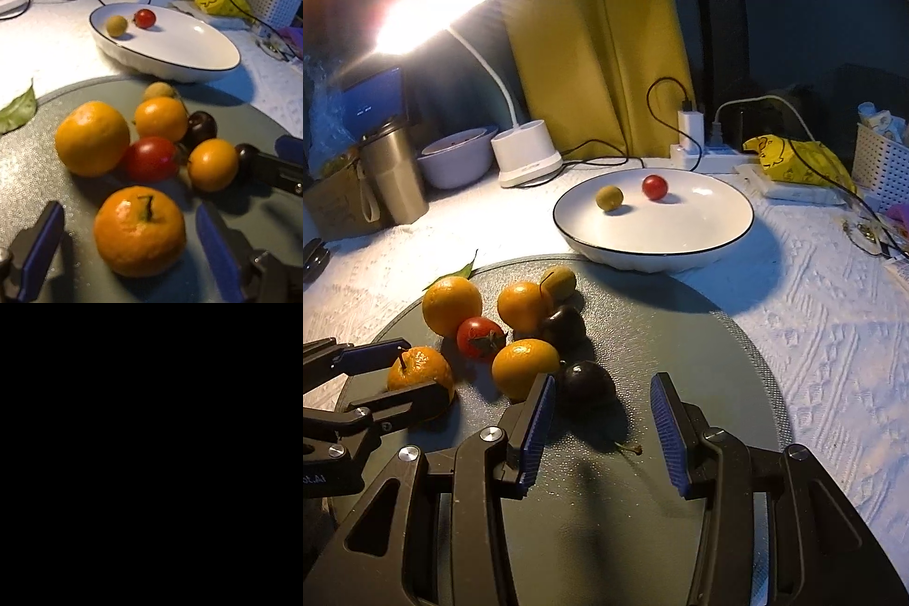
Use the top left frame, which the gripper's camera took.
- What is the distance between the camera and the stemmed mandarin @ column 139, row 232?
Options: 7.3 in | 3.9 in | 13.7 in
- 3.9 in
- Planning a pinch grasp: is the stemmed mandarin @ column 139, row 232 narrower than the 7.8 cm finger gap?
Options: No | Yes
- Yes
